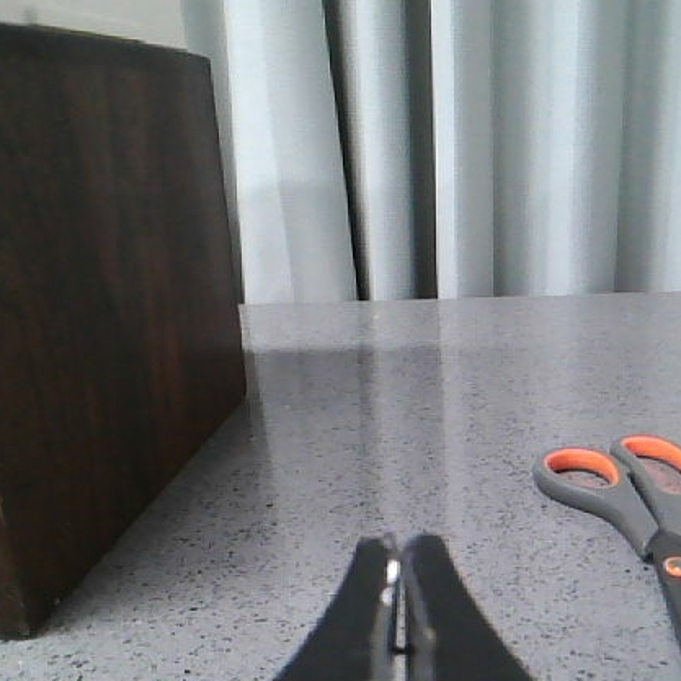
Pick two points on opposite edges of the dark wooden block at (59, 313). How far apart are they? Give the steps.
True size ~ 21.1 cm
Edge pixels: (59, 33), (59, 598)
Size in the image = 598 - 33 = 565 px
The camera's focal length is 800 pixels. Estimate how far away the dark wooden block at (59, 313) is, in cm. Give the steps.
Depth = focal length * true size / size in the image = 800 * 21.1 / 565 = 29.9 cm
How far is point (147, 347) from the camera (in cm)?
37.3
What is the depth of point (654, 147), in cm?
71.8
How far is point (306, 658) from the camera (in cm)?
8.2
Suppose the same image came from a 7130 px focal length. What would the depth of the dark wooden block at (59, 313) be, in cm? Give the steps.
Depth = focal length * true size / size in the image = 7130 * 21.1 / 565 = 266.3 cm
